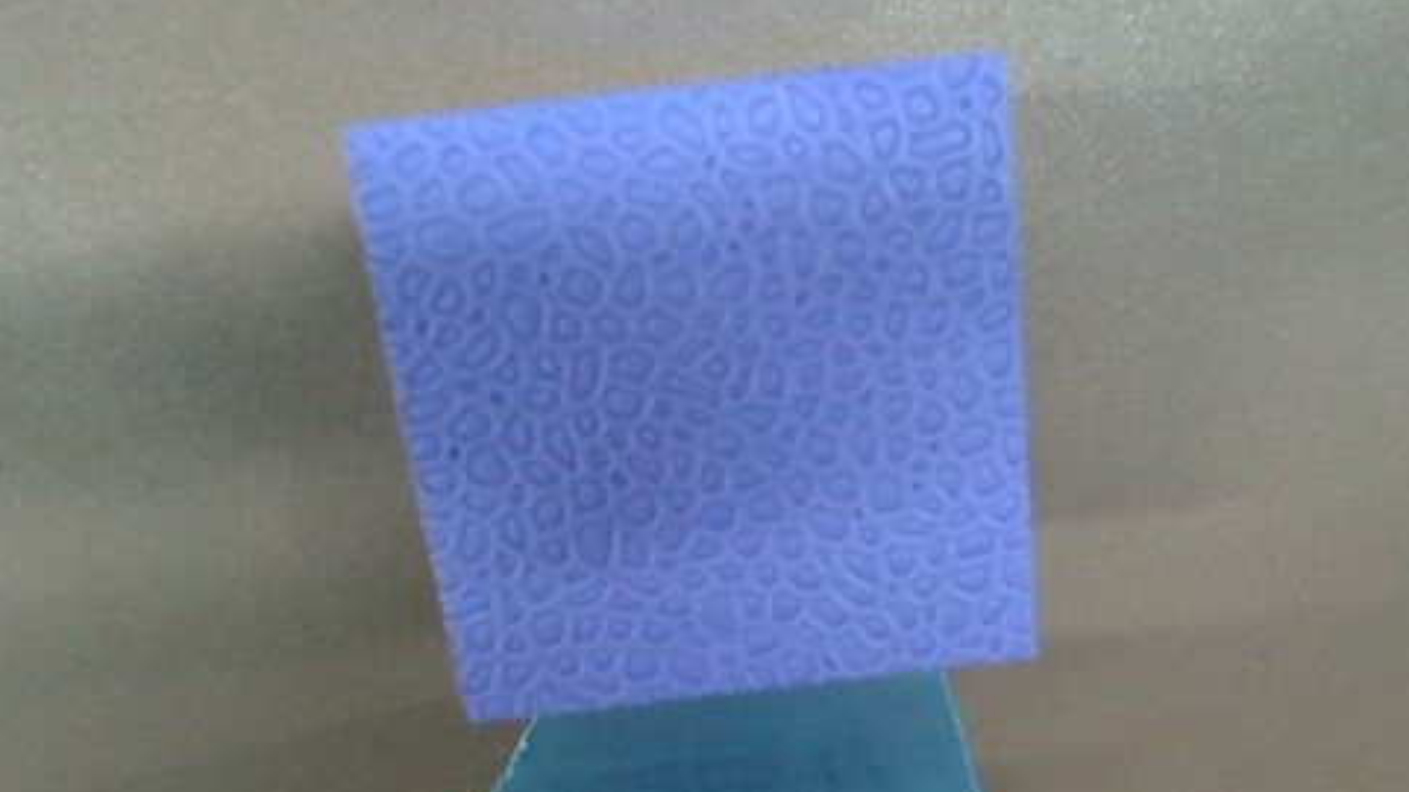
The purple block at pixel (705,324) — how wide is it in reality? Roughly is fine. Approx. 6 cm
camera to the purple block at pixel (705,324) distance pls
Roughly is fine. Approx. 11 cm
